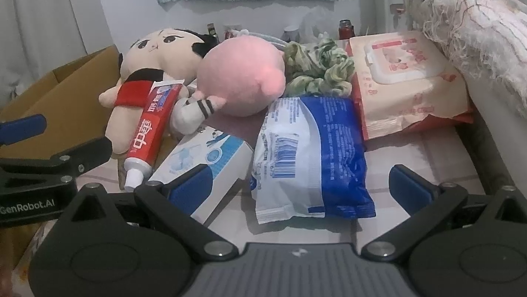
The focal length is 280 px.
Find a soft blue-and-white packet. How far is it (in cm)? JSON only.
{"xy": [309, 162], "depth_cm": 19.1}
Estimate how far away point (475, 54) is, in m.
0.20
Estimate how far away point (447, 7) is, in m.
0.24
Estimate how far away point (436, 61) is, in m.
0.27
